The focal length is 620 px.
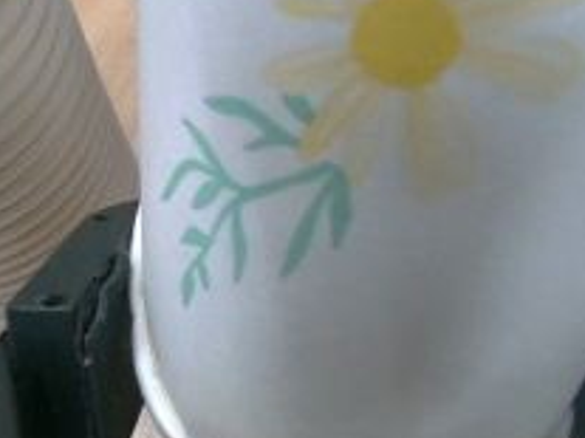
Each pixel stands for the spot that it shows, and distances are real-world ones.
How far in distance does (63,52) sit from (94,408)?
8.3 centimetres

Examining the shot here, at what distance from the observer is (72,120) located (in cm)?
13.1

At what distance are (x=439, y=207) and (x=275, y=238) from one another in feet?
0.04

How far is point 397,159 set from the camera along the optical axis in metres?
0.04

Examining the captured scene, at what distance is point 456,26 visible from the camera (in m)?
0.03

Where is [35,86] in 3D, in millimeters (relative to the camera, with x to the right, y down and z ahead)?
(-48, -25, 116)

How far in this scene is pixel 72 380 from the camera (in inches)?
2.45

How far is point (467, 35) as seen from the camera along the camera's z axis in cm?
3.4

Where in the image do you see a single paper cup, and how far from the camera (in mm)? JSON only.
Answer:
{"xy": [377, 199], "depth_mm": 39}

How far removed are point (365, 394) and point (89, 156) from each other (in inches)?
4.44

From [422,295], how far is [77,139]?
11.2cm

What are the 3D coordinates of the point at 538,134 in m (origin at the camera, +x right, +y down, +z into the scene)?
(0.014, -0.005, 0.036)

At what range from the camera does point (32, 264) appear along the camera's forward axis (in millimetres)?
146

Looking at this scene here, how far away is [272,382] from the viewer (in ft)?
0.16

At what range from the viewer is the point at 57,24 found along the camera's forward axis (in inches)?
4.77

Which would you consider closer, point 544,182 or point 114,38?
point 544,182
